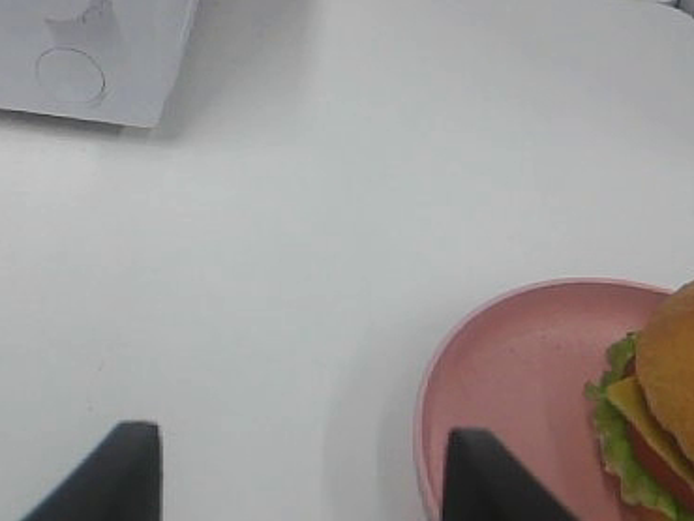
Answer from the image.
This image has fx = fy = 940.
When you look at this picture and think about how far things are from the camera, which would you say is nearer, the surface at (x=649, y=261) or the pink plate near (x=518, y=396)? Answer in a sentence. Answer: Between the surface at (x=649, y=261) and the pink plate near (x=518, y=396), the lens is nearest to the pink plate near (x=518, y=396).
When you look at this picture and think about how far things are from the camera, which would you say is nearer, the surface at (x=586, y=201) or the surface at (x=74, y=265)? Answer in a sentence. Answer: Between the surface at (x=586, y=201) and the surface at (x=74, y=265), the lens is nearest to the surface at (x=74, y=265).
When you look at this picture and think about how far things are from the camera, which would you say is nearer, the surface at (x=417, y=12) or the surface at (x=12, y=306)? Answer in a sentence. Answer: Between the surface at (x=417, y=12) and the surface at (x=12, y=306), the lens is nearest to the surface at (x=12, y=306).
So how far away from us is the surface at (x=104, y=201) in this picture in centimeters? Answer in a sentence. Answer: Seen from the camera, the surface at (x=104, y=201) lies at a depth of 49.0 cm.
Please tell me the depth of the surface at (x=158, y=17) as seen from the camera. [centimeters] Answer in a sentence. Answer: The camera sees the surface at (x=158, y=17) at a depth of 46.4 cm.
